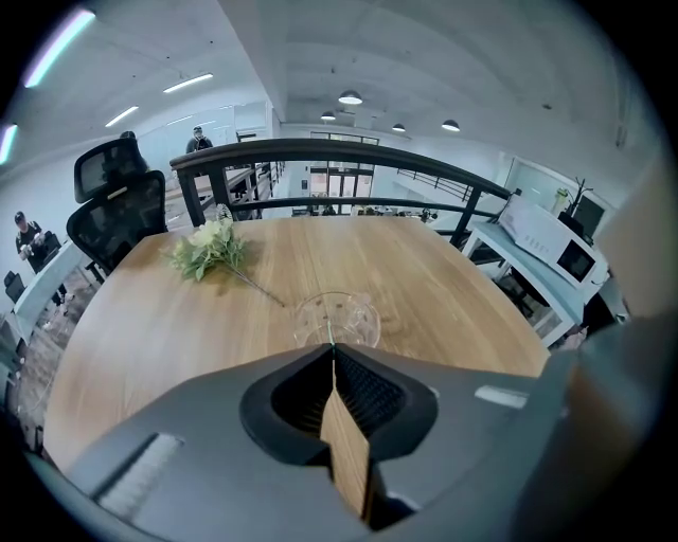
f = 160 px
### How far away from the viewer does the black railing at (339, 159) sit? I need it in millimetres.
roughly 546mm

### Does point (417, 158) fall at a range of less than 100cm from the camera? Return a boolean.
true

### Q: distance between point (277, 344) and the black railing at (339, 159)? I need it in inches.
roughly 25in

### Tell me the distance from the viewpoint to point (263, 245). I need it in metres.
roughly 0.41m

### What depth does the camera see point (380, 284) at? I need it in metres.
roughly 0.33m

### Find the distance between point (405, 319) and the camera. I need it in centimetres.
roughly 27cm

